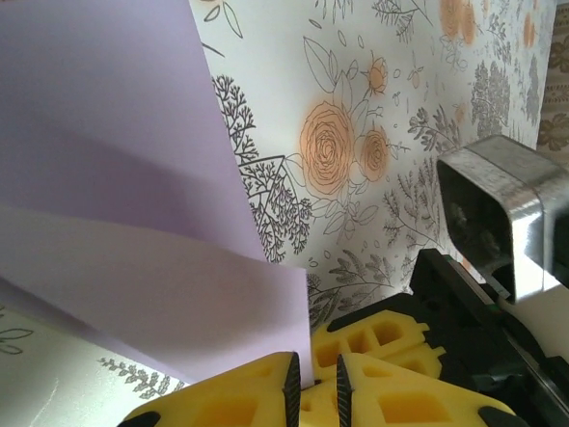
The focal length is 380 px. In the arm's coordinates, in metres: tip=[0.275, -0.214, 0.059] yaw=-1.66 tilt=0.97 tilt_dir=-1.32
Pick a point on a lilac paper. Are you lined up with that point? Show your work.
Lilac paper: at (114, 134)
Spot straight below the gripper: (206, 327)
Error right in the image ~ -0.023 m
Error up in the image ~ 0.058 m
Image right, in the arm's axes = (cos(yaw), sin(yaw)) = (cos(-1.66), sin(-1.66)) = (-0.089, -0.996)
Image up, in the arm's axes = (-sin(yaw), cos(yaw)) = (0.996, -0.089)
Move = error right * image right + error up * image up = -0.023 * (-0.089, -0.996) + 0.058 * (0.996, -0.089) = (0.060, 0.018) m
Target = tip + move = (0.275, -0.214) + (0.060, 0.018) = (0.335, -0.196) m
Length of the move = sqrt(0.060**2 + 0.018**2) = 0.063 m
Lined up (within 0.02 m)? 0.063 >= 0.02, so no
